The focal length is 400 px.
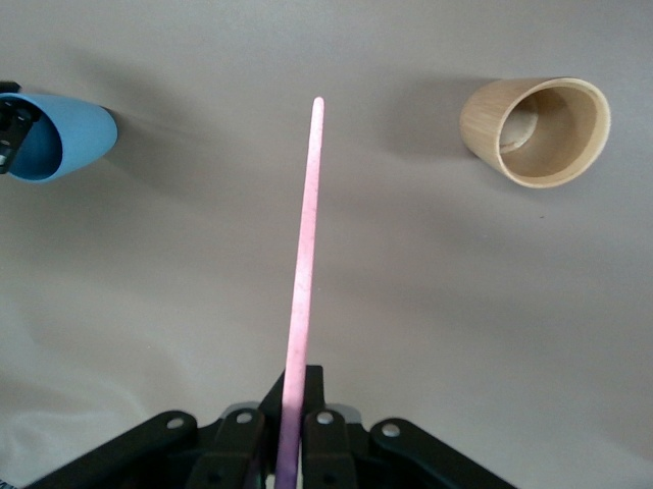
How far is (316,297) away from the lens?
51.0cm

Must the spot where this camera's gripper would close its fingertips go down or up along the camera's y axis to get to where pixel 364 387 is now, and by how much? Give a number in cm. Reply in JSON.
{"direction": "down", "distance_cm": 14.1}

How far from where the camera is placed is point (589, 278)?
18.55 inches

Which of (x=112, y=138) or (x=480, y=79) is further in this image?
(x=112, y=138)

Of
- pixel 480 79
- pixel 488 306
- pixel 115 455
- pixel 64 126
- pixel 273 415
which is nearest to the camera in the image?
pixel 115 455

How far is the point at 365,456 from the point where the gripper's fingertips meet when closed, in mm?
60

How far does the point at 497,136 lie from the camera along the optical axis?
309mm

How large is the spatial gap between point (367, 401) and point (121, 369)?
36.6cm

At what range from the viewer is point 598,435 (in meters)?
0.560

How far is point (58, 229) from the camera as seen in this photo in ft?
1.646

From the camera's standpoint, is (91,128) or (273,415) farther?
(91,128)

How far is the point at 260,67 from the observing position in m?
0.411

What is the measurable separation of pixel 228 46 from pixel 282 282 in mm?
276

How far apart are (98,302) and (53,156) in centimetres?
20.8

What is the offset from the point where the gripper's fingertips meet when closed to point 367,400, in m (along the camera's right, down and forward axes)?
(0.067, 0.164, 0.404)

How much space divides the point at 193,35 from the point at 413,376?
49.5cm

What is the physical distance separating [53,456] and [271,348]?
46.3cm

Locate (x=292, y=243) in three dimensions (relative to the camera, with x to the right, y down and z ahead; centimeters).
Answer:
(-4.5, -0.3, 48.4)

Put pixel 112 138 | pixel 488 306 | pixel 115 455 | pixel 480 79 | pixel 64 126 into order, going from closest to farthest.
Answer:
pixel 115 455, pixel 64 126, pixel 480 79, pixel 112 138, pixel 488 306

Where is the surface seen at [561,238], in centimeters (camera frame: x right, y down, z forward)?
(27.0, -0.8, 45.5)

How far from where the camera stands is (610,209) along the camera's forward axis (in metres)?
0.438

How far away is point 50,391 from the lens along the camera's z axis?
2.003 feet

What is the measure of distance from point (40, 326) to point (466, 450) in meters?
0.653

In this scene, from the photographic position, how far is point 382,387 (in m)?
0.557

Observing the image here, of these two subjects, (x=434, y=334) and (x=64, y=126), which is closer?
(x=64, y=126)

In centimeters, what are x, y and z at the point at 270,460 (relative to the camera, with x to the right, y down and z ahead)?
(-1.5, 5.5, 10.0)

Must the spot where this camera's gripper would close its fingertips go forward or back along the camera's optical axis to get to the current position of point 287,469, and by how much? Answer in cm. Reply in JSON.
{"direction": "back", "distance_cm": 4.4}
